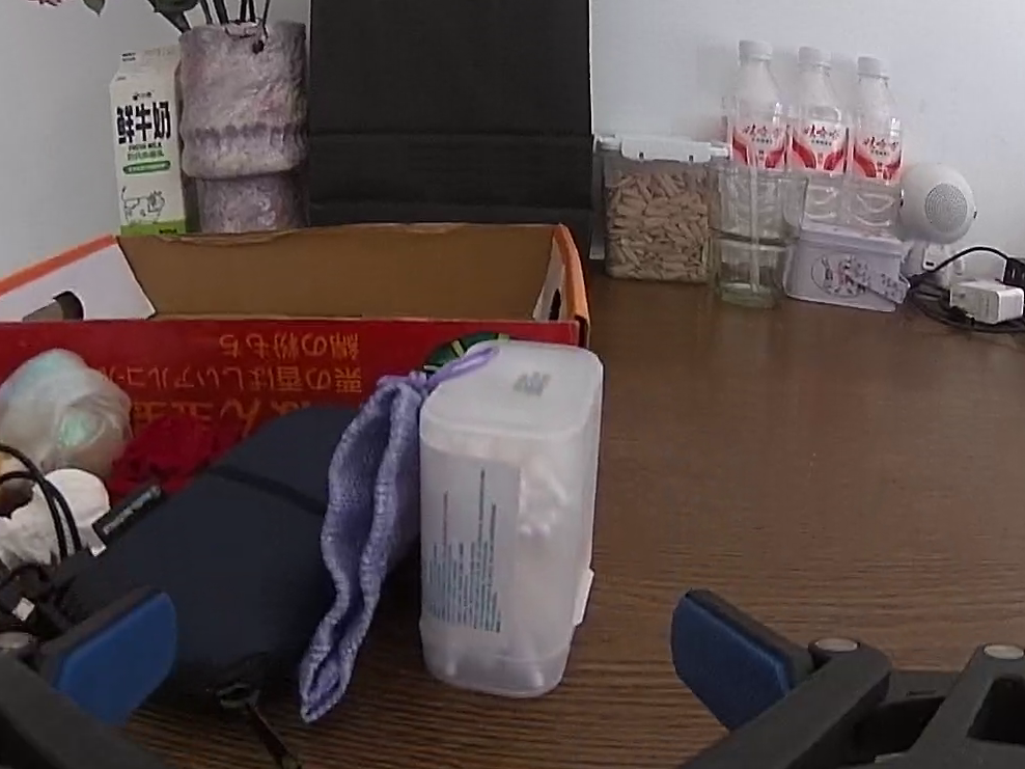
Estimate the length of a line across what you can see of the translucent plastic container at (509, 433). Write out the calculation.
Physical size ~ 10.0 cm
Edge pixels: (495, 693), (515, 342)
Size in pixels = sqrt((515 - 495)**2 + (693 - 342)**2) = 352 px
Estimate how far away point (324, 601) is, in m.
0.202
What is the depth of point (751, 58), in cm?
61.9
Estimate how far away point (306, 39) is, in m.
0.700
